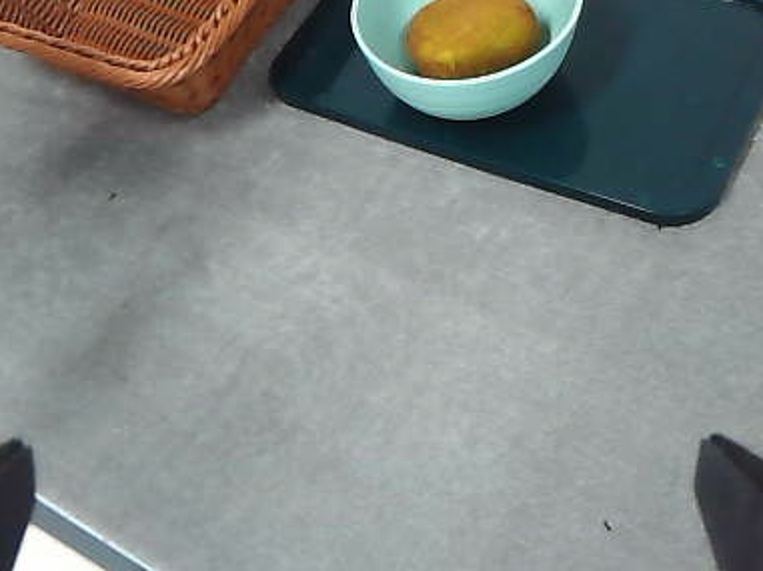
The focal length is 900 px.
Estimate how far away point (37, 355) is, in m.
0.465
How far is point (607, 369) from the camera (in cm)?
40.2
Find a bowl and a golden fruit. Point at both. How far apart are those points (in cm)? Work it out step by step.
Bowl: at (389, 33), depth ≈ 49.6 cm
Golden fruit: at (471, 33), depth ≈ 46.7 cm
Offset across the image ≈ 4.2 cm
Depth offset = 49.6 - 46.7 = 2.9 cm
Straight-line distance = √(offset across the image² + depth offset²) = √(4.2² + 2.9²) = 5.1 cm
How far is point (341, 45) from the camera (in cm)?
54.7
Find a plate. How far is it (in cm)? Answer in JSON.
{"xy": [689, 75], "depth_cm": 48.2}
